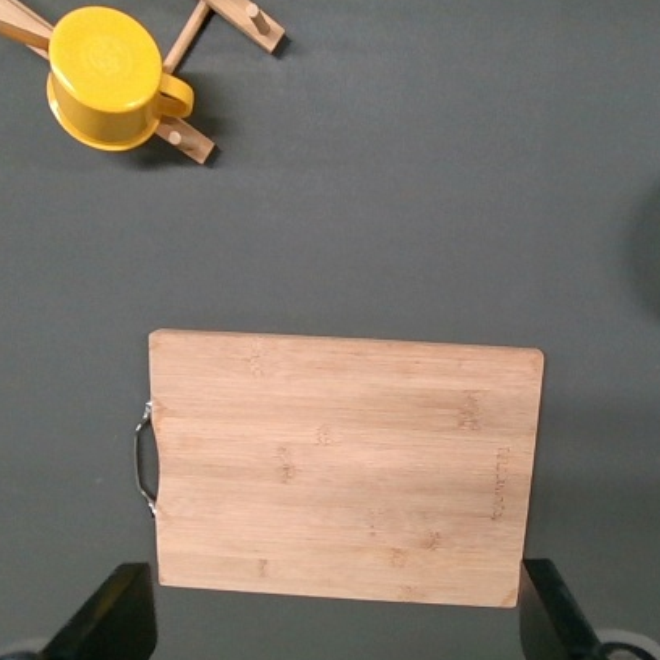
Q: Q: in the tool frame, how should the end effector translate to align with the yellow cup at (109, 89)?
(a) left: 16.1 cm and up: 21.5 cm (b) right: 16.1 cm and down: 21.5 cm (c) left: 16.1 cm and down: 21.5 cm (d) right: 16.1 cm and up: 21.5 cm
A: a
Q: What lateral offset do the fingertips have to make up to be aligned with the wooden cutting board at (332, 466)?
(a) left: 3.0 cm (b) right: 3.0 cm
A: a
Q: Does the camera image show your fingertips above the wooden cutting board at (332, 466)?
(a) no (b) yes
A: a
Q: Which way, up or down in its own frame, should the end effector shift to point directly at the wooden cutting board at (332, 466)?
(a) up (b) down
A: b
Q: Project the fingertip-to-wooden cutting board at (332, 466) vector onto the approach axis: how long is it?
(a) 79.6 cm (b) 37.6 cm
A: b
